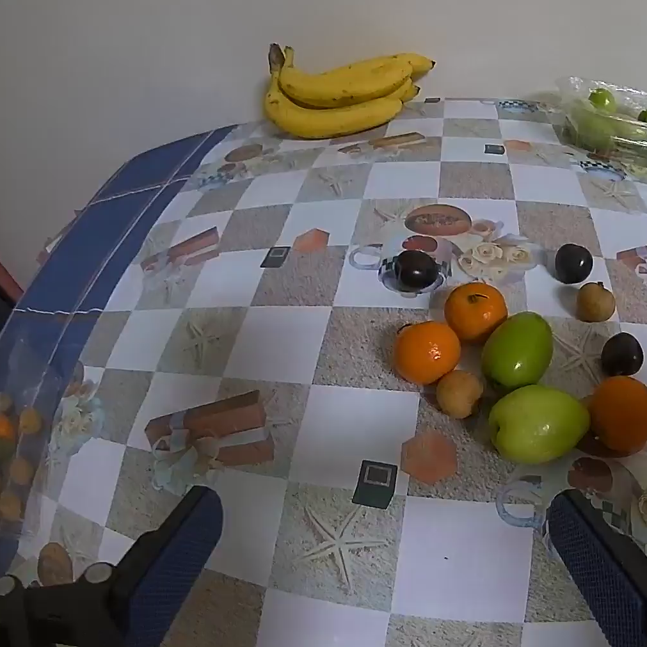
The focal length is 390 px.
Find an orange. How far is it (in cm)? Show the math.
Pixel: (426, 352)
Opposite edges: (393, 353), (459, 353)
Size in the image = 459 - 393 = 66 px
Real size ≈ 3.5 cm
Distance = focal length × real size / size in the image = 390 × 3.5 / 66 = 20.7 cm
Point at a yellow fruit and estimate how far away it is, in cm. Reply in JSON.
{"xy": [344, 86], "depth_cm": 36.2}
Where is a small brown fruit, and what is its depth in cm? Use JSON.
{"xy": [597, 303], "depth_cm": 21.7}
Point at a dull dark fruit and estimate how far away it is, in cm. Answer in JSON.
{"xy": [622, 358], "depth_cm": 19.9}
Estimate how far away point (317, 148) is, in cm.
39.5
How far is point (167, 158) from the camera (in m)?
0.480
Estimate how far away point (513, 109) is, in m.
0.400
